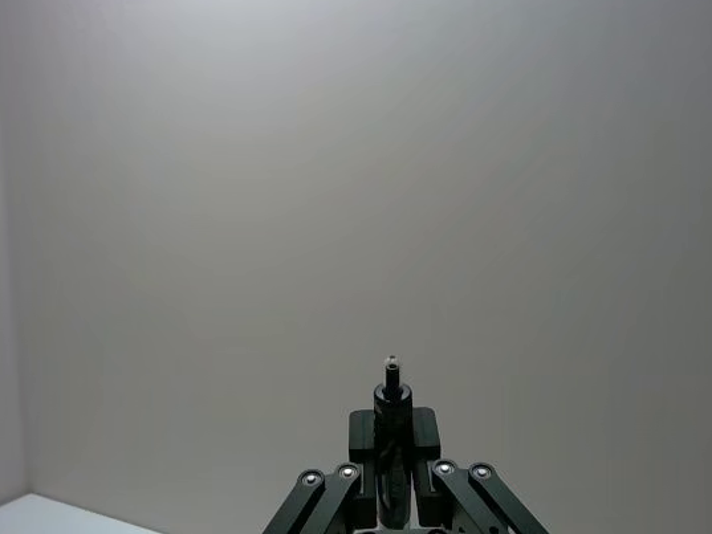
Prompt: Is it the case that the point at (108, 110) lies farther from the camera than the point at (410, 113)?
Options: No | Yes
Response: Yes

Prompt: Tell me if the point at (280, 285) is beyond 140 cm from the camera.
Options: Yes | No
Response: No

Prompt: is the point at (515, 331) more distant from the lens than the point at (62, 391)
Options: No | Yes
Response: No

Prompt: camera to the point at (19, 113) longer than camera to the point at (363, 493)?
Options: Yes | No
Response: Yes

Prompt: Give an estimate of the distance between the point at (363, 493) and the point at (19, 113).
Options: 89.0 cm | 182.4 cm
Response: 89.0 cm

